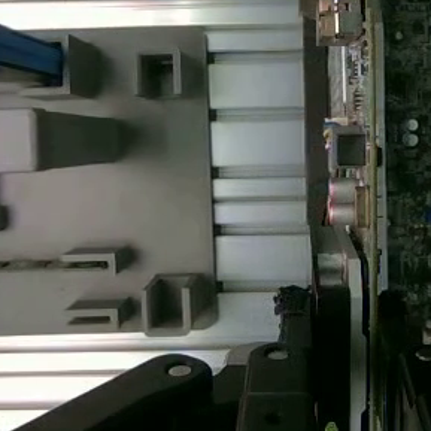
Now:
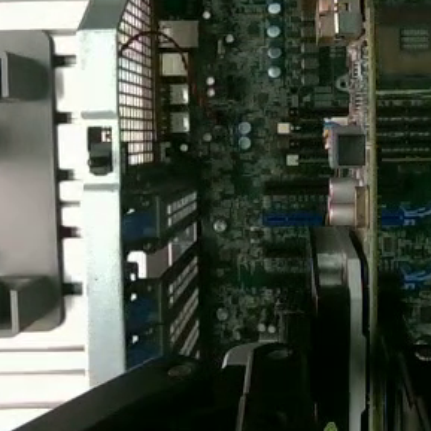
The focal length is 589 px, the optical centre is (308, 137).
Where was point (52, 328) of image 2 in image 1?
[208, 326]
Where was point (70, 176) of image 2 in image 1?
[224, 174]
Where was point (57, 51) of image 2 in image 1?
[210, 48]
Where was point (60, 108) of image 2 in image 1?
[213, 105]
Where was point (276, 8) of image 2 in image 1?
out of view
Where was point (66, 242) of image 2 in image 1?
[219, 240]
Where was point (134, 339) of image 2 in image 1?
hidden
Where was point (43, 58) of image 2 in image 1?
[200, 55]
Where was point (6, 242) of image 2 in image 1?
[160, 240]
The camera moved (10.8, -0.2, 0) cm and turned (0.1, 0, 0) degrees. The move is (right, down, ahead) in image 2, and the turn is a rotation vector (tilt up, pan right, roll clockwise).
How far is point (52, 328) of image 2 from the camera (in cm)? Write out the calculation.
In image 1: (208, 326)
Lens distortion: small
Corrected for the turn = (208, 326) rotated by (-0.1, 0, 0) degrees = (208, 327)
Shift in x = 208 - 52 = 156 px
Pixels from centre = 208 - 308 = -100 px
Depth = (focal length * move right - pixels from centre * move ahead) / shift = (589 * 10.8 - (-100) * 0) / 156 = (6361.2 - 0) / 156 = 6361.2 / 156 = 40.8 cm
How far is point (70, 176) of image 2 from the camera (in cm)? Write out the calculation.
In image 1: (224, 174)
Lens distortion: small
Corrected for the turn = (224, 174) rotated by (-0.1, 0, 0) degrees = (224, 175)
Shift in x = 224 - 70 = 154 px
Pixels from centre = 224 - 308 = -84 px
Depth = (focal length * move right - pixels from centre * move ahead) / shift = (589 * 10.8 - (-84) * 0) / 154 = (6361.2 - 0) / 154 = 6361.2 / 154 = 41.3 cm
